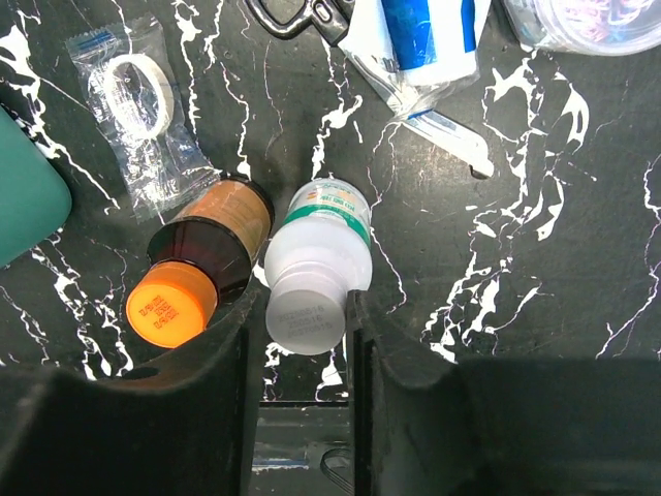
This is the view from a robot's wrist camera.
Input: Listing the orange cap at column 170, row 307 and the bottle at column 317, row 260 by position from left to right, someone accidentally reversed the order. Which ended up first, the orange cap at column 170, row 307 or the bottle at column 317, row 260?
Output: The bottle.
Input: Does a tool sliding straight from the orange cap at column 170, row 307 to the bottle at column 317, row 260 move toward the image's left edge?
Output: No.
